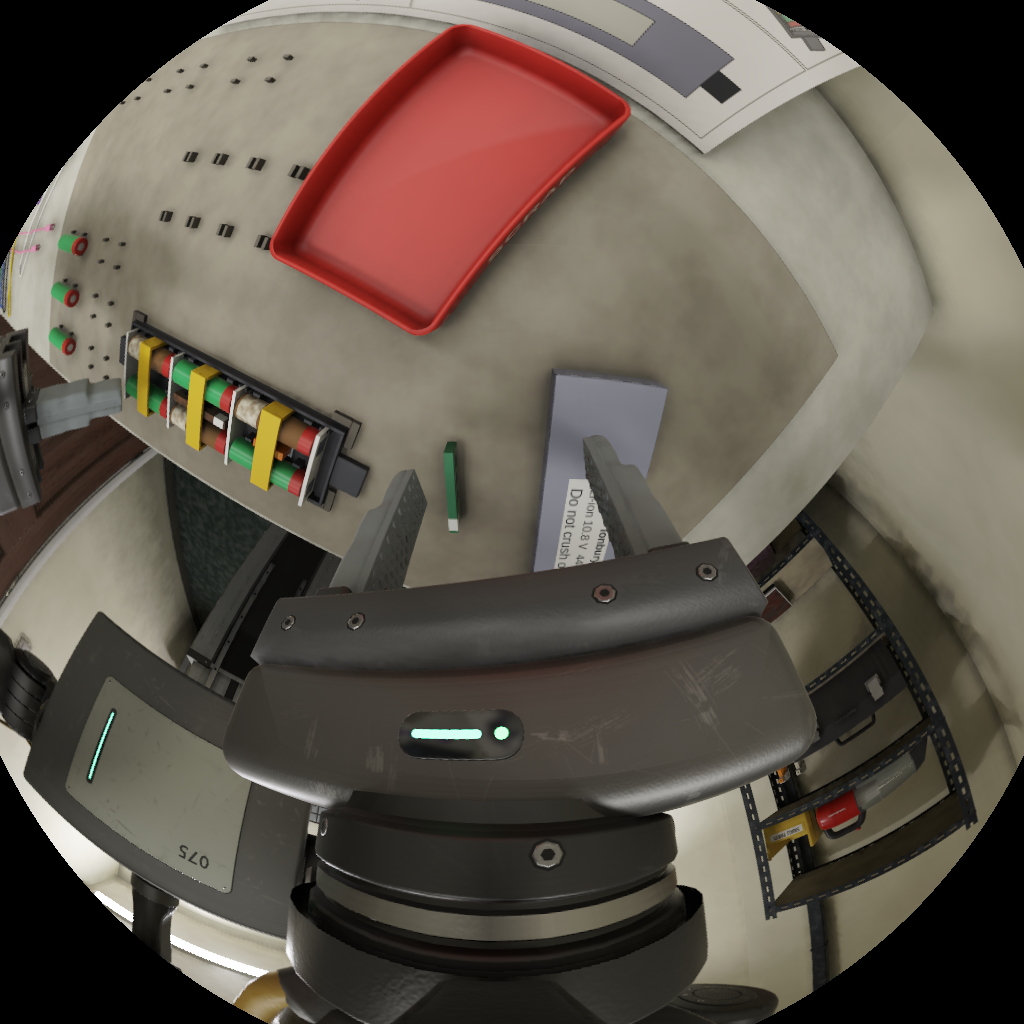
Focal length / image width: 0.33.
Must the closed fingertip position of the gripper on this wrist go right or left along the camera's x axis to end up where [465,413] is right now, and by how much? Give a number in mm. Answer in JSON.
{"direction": "left", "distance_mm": 23}

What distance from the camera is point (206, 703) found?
0.751ft

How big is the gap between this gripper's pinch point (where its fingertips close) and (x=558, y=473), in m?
0.062

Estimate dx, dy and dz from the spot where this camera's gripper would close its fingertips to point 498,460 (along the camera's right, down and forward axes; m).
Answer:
(-0.004, -0.015, 0.066)

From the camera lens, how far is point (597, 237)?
13.7cm

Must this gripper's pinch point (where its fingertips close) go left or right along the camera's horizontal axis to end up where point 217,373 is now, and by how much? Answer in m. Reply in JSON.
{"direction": "left", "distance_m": 0.193}

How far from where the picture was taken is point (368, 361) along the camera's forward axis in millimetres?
176

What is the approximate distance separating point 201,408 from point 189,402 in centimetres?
1.4

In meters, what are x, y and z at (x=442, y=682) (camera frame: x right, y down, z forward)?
(-0.011, 0.028, 0.050)

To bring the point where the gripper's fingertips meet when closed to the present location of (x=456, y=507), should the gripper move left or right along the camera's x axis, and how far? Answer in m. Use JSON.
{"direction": "left", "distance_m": 0.031}

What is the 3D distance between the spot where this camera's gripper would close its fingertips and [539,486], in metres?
0.081

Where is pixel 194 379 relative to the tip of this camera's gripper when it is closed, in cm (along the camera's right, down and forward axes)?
(-20.5, -6.9, -0.8)

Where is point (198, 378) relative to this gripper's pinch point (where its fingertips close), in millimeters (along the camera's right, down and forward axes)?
(-200, -69, -8)

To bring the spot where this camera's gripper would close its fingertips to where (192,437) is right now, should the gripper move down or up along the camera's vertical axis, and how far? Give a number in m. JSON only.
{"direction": "up", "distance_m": 0.036}

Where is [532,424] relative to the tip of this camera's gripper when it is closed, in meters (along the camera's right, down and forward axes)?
(0.018, -0.035, 0.052)

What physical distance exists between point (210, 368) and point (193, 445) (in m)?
0.060

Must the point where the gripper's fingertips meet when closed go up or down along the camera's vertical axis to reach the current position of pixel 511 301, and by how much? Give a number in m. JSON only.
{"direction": "up", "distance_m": 0.095}

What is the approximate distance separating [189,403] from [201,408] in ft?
0.045

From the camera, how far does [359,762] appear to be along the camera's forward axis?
3.9 centimetres

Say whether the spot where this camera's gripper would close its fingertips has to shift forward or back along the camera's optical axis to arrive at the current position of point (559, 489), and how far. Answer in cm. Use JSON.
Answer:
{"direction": "forward", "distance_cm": 5.8}
